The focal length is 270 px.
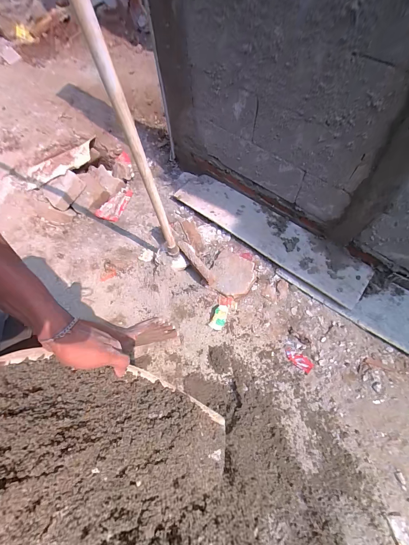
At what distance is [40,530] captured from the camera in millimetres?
271

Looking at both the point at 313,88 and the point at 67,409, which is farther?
the point at 313,88

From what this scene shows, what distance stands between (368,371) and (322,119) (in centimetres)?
90.1

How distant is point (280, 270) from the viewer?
3.869ft

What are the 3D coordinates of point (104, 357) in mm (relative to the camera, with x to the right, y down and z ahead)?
(-136, 115, 363)

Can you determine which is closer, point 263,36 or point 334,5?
point 334,5

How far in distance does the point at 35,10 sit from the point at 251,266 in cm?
202.7

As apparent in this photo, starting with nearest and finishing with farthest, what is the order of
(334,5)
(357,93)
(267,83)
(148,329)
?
1. (334,5)
2. (357,93)
3. (267,83)
4. (148,329)

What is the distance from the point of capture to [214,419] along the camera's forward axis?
39.9 cm

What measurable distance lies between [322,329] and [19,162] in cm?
179.2

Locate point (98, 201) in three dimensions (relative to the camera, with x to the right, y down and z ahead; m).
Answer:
(-0.552, -0.370, 1.394)

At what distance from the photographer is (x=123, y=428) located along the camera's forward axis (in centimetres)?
34.7

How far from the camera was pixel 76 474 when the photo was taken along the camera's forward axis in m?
0.301

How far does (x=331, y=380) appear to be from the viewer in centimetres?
101.0

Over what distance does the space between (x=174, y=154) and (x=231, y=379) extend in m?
1.165

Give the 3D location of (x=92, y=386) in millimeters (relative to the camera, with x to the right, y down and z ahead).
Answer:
(-160, 163, 383)

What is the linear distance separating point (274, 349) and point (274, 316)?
5.42 inches

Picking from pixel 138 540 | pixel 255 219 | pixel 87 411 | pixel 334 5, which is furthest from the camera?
pixel 255 219

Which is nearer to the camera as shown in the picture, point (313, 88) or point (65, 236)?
point (313, 88)

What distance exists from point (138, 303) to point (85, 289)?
0.255 m

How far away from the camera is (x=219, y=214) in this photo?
1.273 m

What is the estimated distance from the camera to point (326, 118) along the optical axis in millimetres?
820

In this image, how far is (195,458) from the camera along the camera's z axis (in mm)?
373
